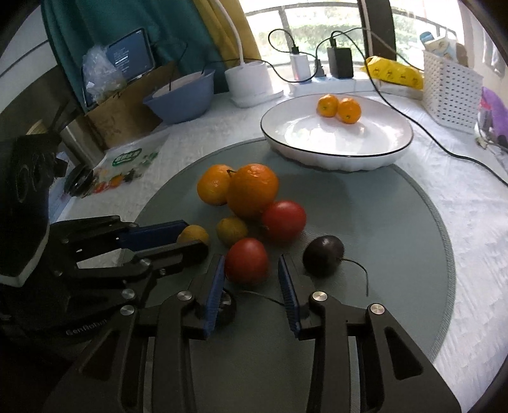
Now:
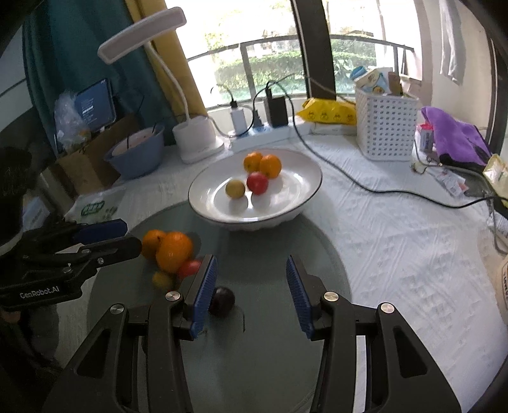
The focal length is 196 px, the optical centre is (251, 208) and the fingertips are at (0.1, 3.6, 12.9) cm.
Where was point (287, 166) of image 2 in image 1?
[367, 113]
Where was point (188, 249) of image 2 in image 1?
[274, 184]
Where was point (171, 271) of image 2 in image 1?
[247, 214]
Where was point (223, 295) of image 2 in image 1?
[334, 246]
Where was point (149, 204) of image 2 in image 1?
[200, 145]
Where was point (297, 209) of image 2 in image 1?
[396, 153]
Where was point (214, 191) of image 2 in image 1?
[290, 125]
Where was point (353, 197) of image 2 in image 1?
[435, 155]
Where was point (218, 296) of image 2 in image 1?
[330, 247]
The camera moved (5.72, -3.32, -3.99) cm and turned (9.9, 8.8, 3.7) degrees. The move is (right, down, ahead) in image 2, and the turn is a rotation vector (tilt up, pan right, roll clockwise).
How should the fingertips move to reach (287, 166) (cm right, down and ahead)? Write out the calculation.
In image 1: (367, 113)
Lens distortion: too large to triangulate
Depth by eye ≈ 29.1 cm
Right of the camera ≈ 5.6 cm
Down from the camera ≈ -6.4 cm
From the fingertips = (right, down, depth) - fingertips = (5.6, -6.4, 29.1) - (0.1, 3.6, 12.9) = (5.5, -10.0, 16.2) cm
Between the fingers? no
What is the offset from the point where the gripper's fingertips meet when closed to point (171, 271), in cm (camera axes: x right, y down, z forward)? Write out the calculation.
In image 1: (247, 214)
Lens distortion: too large to triangulate
Depth by eye ≈ 17.6 cm
Right of the camera ≈ -8.0 cm
Down from the camera ≈ 6.3 cm
From the fingertips = (right, down, depth) - fingertips = (-8.0, 6.3, 17.6) - (0.1, 3.6, 12.9) = (-8.1, 2.7, 4.7) cm
Between the fingers? no
